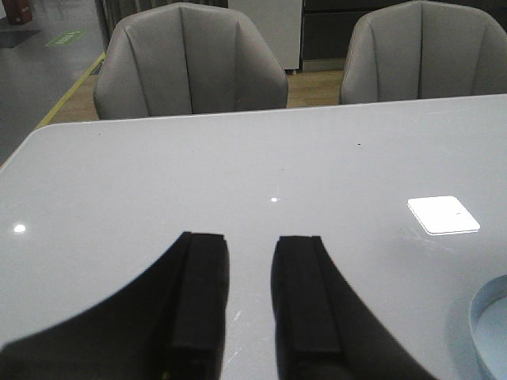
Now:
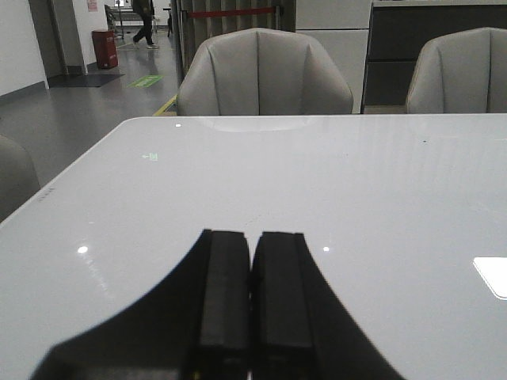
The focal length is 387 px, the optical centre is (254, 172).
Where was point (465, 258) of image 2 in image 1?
[398, 312]
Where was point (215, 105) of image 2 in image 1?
[140, 97]
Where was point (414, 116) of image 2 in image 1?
[349, 108]
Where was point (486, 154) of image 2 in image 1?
[417, 159]
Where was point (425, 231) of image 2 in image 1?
[360, 277]
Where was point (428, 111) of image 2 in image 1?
[362, 94]
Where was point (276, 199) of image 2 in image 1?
hidden
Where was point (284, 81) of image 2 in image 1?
[215, 63]
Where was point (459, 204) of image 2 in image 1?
[392, 234]
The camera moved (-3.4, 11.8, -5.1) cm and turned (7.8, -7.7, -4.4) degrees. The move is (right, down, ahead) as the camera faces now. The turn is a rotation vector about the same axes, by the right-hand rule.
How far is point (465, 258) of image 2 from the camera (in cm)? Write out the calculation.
In image 1: (398, 312)
Lens distortion: small
Corrected for the turn = (398, 312) rotated by (-7.8, 7.7, 4.4) degrees = (458, 401)
Parallax in y = 401 - 258 = 143 px
Pixels from centre = 401 - 172 = 229 px
Depth = (focal length · move down - pixels from centre · move ahead) / parallax = (387 · 11.8 - 229 · (-5.1)) / 143 = (4566.6 - (-1167.9)) / 143 = 5734.5 / 143 = 40.1 cm
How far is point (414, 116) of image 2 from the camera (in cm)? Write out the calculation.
In image 1: (349, 108)
Lens distortion: small
Corrected for the turn = (349, 108) rotated by (-7.8, 7.7, 4.4) degrees = (408, 169)
Parallax in y = 169 - 116 = 53 px
Pixels from centre = 169 - 172 = -3 px
Depth = (focal length · move down - pixels from centre · move ahead) / parallax = (387 · 11.8 - (-3) · (-5.1)) / 53 = (4566.6 - 15.3) / 53 = 4551.3 / 53 = 85.9 cm
